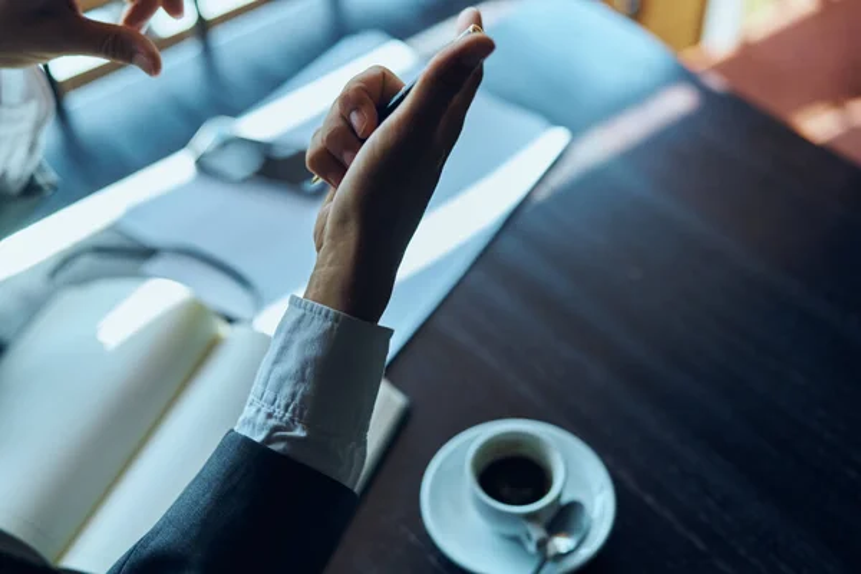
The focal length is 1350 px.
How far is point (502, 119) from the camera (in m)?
1.10
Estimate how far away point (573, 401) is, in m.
0.89
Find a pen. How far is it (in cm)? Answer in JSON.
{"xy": [405, 92], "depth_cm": 76.7}
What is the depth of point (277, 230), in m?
1.01
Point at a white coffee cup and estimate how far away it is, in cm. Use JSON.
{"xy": [508, 511], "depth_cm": 78.0}
